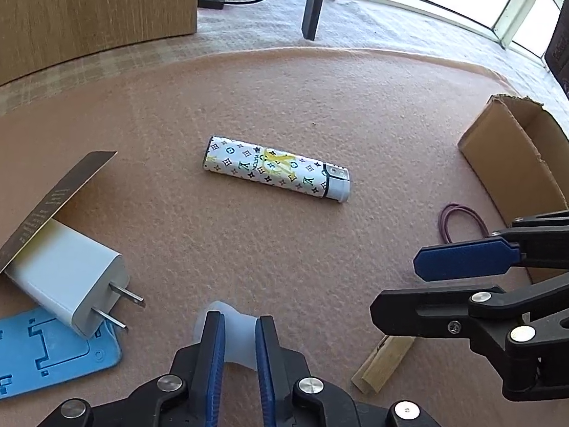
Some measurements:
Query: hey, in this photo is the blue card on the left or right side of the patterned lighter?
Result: left
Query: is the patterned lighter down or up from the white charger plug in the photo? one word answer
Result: up
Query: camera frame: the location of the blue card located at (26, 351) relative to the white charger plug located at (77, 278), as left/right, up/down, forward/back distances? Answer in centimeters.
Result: left by 3.2, down by 3.4, forward by 0.1
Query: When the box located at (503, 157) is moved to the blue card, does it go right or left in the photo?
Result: left
